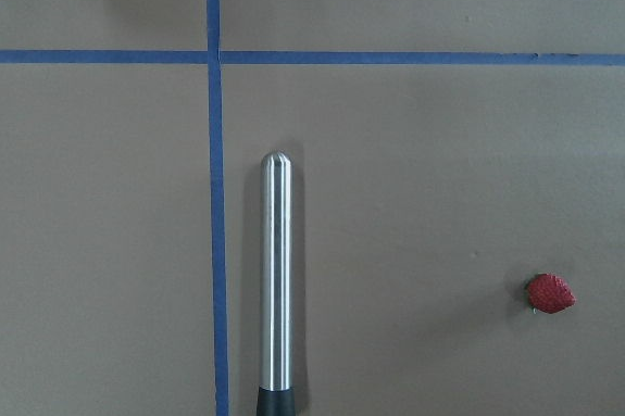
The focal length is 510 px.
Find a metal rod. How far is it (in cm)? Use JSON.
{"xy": [275, 297], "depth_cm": 37.2}
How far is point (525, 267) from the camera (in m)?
0.41
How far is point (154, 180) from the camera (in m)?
0.38
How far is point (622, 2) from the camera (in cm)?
42.4
